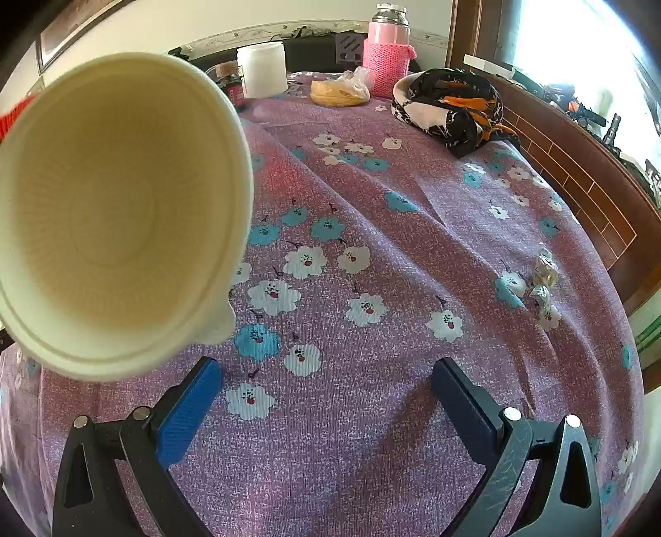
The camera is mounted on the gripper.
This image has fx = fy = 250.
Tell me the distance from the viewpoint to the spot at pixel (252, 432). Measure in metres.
0.096 m
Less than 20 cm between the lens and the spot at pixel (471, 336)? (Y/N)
Y
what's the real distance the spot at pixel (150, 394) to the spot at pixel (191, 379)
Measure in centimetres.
4.7 cm
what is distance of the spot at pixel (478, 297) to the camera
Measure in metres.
0.129 m
